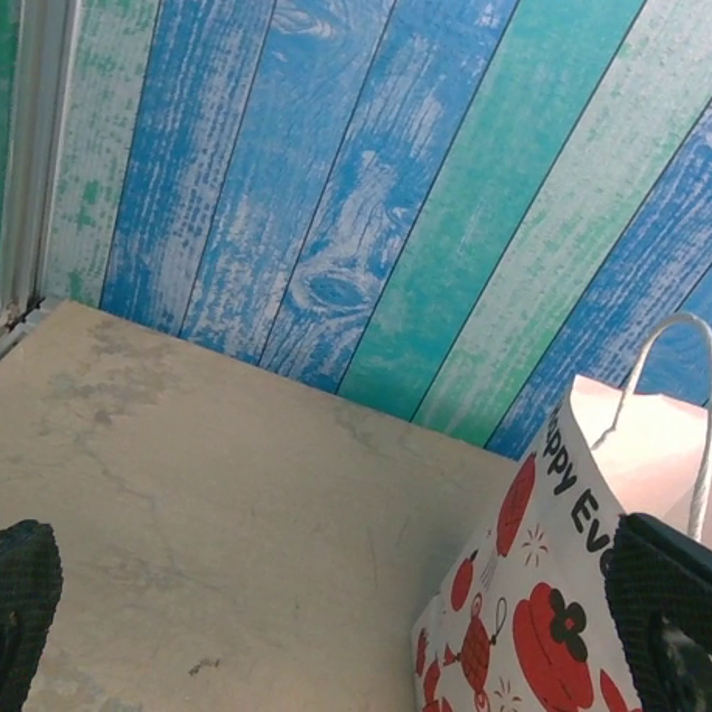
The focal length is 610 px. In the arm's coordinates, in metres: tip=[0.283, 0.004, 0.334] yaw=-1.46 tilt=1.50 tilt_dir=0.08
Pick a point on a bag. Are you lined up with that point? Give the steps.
Bag: pixel (518, 633)
Spot straight below the gripper: below the picture
Error right in the picture ≈ 0.157 m
Error up in the picture ≈ 0.115 m
Picture right, in the arm's axes = (cos(yaw), sin(yaw)) = (cos(-1.46), sin(-1.46)) = (0.111, -0.994)
Picture up, in the arm's axes = (-sin(yaw), cos(yaw)) = (0.994, 0.111)
Move = error right · picture right + error up · picture up = 0.157 · (0.111, -0.994) + 0.115 · (0.994, 0.111) = (0.132, -0.143) m
New position = tip + move = (0.283, 0.004) + (0.132, -0.143) = (0.415, -0.139) m
Distance to move = √(0.132² + (-0.143)²) = 0.195 m
Lined up (within 0.02 m)? 0.195 ≥ 0.02, so no
